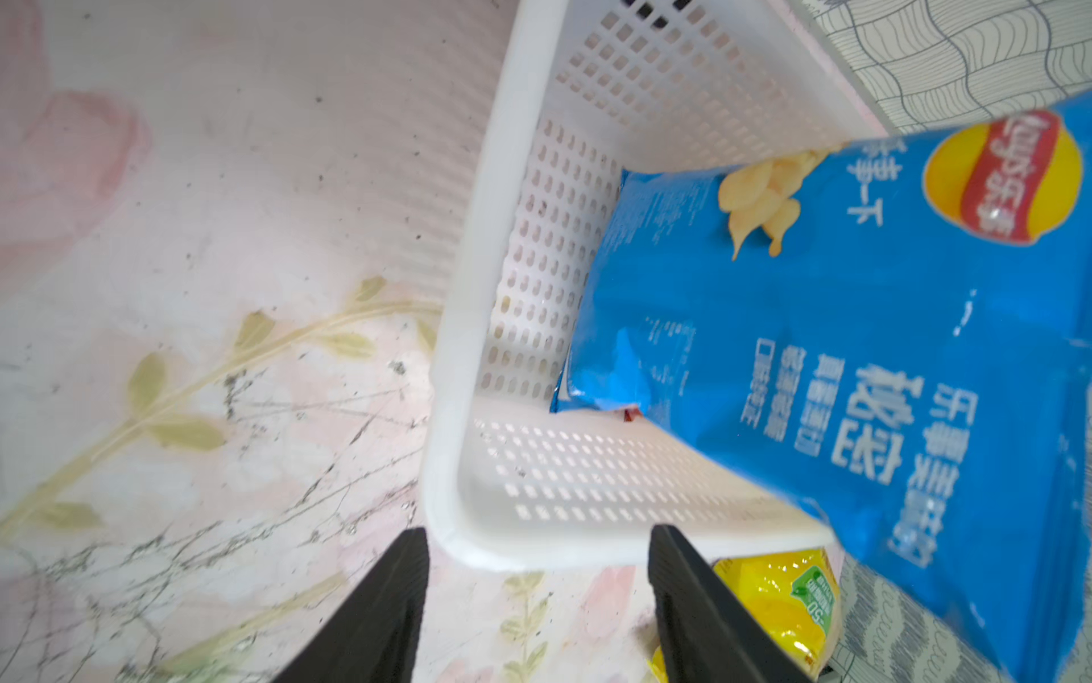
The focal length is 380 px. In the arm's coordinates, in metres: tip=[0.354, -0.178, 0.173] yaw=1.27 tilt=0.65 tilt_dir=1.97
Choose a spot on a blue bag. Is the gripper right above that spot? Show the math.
Blue bag: pixel (866, 361)
Where the gripper would land: (410, 407)
Offset right in the picture ≈ 0.110 m
Offset up in the picture ≈ 0.039 m
Picture right, in the arm's axes = (cos(yaw), sin(yaw)) = (cos(1.27), sin(1.27)) = (0.296, 0.955)
Picture up, in the arm's axes = (-sin(yaw), cos(yaw)) = (-0.955, 0.296)
Move = offset right · picture right + offset up · picture up = 0.110 · (0.296, 0.955) + 0.039 · (-0.955, 0.296) = (-0.005, 0.117) m
Target = tip + move = (0.354, -0.178) + (-0.005, 0.117) = (0.349, -0.061) m
Length of the move = √((-0.005)² + 0.117²) = 0.117 m
Lined up (within 0.02 m)? 0.117 ≥ 0.02, so no
